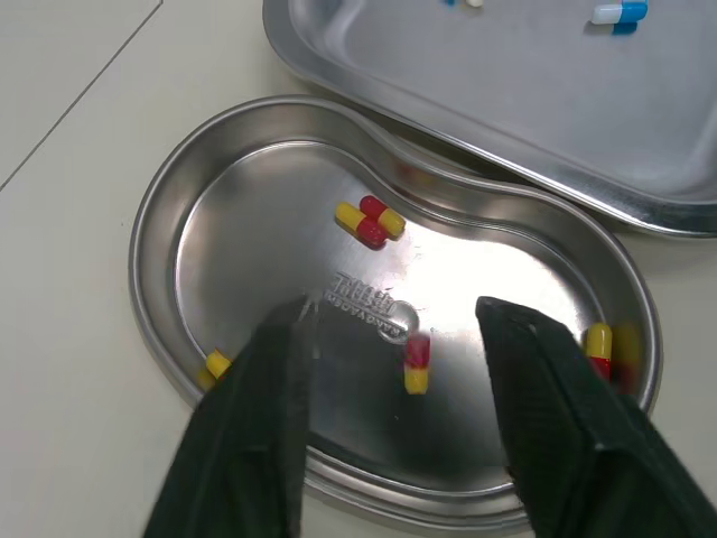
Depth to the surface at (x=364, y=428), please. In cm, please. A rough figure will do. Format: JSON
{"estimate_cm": 15}
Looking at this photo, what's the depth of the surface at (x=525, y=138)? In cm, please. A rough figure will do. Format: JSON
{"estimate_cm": 17}
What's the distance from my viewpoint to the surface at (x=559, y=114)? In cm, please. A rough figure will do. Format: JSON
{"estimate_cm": 18}
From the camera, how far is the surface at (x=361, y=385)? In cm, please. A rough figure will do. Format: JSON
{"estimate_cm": 15}
